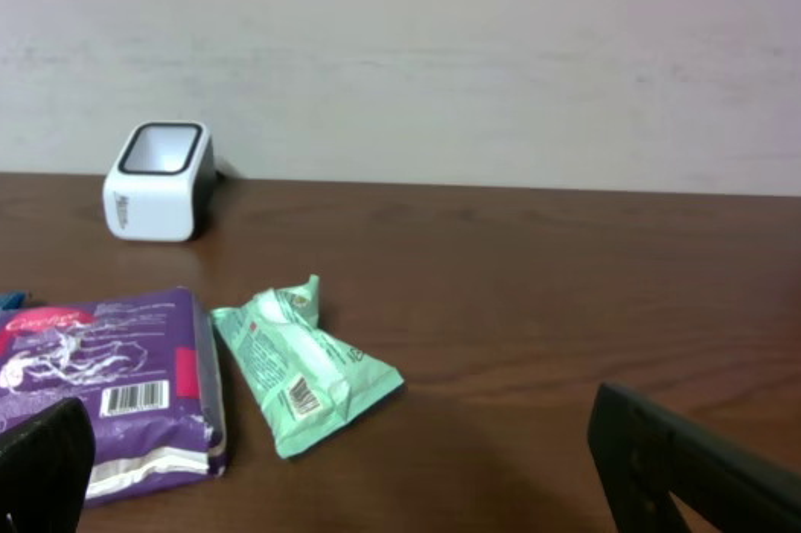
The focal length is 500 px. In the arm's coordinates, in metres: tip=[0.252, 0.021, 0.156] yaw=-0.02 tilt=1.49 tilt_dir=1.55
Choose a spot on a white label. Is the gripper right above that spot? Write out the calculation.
White label: pixel (143, 396)
Going straight down, the gripper lands: below the picture
Gap right in the picture ≈ -0.093 m
Gap up in the picture ≈ 0.113 m
Picture right, in the arm's axes = (cos(yaw), sin(yaw)) = (cos(-0.02), sin(-0.02)) = (1.000, -0.020)
Picture up, in the arm's axes = (-sin(yaw), cos(yaw)) = (0.020, 1.000)
Move = gap right × picture right + gap up × picture up = -0.093 × (1.000, -0.020) + 0.113 × (0.020, 1.000) = (-0.091, 0.115) m
New position = tip + move = (0.252, 0.021) + (-0.091, 0.115) = (0.161, 0.136) m
Length of the move = √((-0.091)² + 0.115²) = 0.147 m
Lined up (within 0.02 m)? 0.147 ≥ 0.02, so no
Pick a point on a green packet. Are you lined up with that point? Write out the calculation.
Green packet: pixel (315, 381)
Going straight down, the gripper lands: below the picture
Gap right in the picture ≈ -0.010 m
Gap up in the picture ≈ 0.148 m
Picture right, in the arm's axes = (cos(yaw), sin(yaw)) = (cos(-0.02), sin(-0.02)) = (1.000, -0.020)
Picture up, in the arm's axes = (-sin(yaw), cos(yaw)) = (0.020, 1.000)
Move = gap right × picture right + gap up × picture up = -0.010 × (1.000, -0.020) + 0.148 × (0.020, 1.000) = (-0.007, 0.148) m
New position = tip + move = (0.252, 0.021) + (-0.007, 0.148) = (0.245, 0.169) m
Length of the move = √((-0.007)² + 0.148²) = 0.148 m
Lined up (within 0.02 m)? 0.148 ≥ 0.02, so no
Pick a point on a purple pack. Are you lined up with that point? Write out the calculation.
Purple pack: pixel (119, 352)
Going straight down, the gripper lands: below the picture
Gap right in the picture ≈ -0.116 m
Gap up in the picture ≈ 0.142 m
Picture right, in the arm's axes = (cos(yaw), sin(yaw)) = (cos(-0.02), sin(-0.02)) = (1.000, -0.020)
Picture up, in the arm's axes = (-sin(yaw), cos(yaw)) = (0.020, 1.000)
Move = gap right × picture right + gap up × picture up = -0.116 × (1.000, -0.020) + 0.142 × (0.020, 1.000) = (-0.113, 0.144) m
New position = tip + move = (0.252, 0.021) + (-0.113, 0.144) = (0.139, 0.165) m
Length of the move = √((-0.113)² + 0.144²) = 0.183 m
Lined up (within 0.02 m)? 0.183 ≥ 0.02, so no
